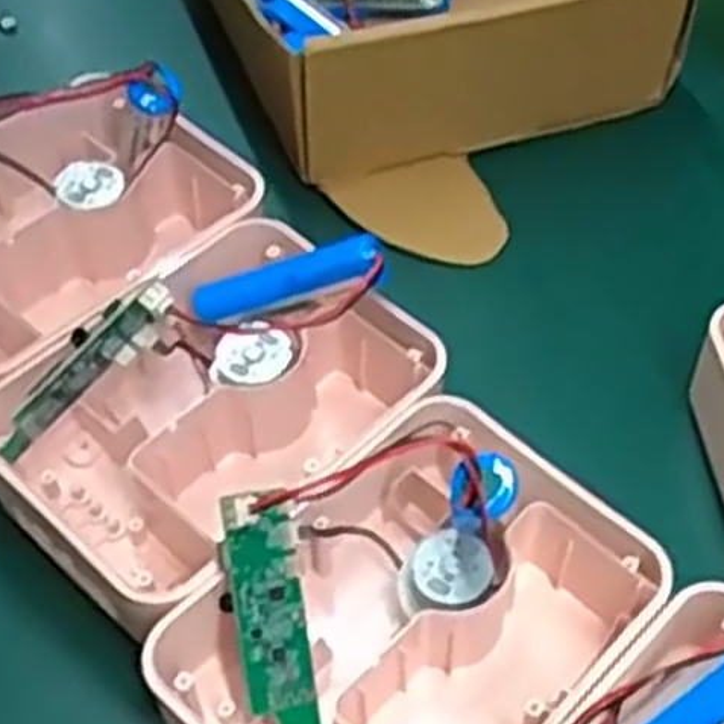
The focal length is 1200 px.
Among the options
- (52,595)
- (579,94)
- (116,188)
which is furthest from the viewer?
(579,94)

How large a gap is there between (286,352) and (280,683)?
0.109 meters

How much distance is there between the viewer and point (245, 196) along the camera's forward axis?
437 millimetres

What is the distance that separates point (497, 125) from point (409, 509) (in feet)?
0.612

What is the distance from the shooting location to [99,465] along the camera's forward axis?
409 mm

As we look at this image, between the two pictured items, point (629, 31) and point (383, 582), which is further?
point (629, 31)

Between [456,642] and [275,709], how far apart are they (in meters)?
0.061

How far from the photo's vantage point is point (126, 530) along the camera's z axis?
0.393 meters

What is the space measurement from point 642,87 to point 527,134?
55mm

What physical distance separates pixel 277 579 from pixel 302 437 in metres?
0.081

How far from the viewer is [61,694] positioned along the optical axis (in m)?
0.368

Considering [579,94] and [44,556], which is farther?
[579,94]

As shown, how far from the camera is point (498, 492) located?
1.057ft

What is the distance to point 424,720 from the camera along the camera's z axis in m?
0.358

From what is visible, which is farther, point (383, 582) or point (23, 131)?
point (23, 131)

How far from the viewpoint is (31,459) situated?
1.318 feet

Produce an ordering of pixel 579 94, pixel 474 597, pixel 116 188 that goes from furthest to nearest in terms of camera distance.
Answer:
1. pixel 579 94
2. pixel 116 188
3. pixel 474 597

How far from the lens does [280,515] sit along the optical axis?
1.139ft

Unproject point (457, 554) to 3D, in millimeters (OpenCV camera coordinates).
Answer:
(28, 56, 349)

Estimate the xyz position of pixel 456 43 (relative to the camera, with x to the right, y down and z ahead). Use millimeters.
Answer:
(37, -125, 466)

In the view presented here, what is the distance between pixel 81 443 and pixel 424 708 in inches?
5.64

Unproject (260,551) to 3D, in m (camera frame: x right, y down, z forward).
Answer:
(-0.028, 0.053, 0.343)

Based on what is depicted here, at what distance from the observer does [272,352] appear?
1.290 feet
